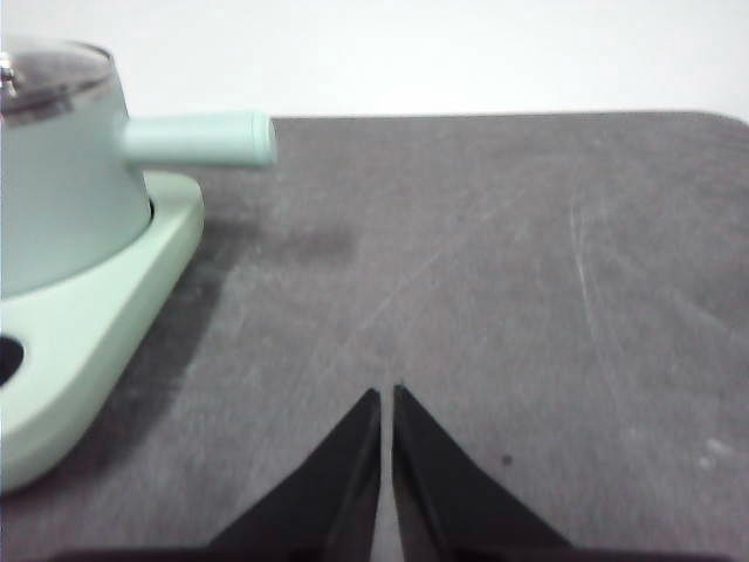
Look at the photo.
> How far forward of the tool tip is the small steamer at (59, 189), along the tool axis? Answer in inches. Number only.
6.0
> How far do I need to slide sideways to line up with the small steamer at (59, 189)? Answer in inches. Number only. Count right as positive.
-6.3
